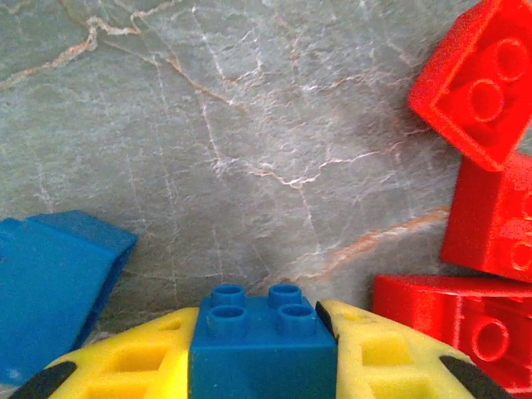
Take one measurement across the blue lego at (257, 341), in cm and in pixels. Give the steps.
True size: about 3.0 cm
Edges: (192, 341), (335, 341)
Size in pixels = 335 - 192 = 143 px
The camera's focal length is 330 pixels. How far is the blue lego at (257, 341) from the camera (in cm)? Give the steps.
Depth = focal length * true size / size in pixels = 330 * 3.0 / 143 = 6.9 cm
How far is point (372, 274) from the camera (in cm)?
11.6
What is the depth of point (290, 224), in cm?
10.9
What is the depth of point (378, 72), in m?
0.115
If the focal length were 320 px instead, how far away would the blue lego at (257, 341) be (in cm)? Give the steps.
Depth = focal length * true size / size in pixels = 320 * 3.0 / 143 = 6.7 cm
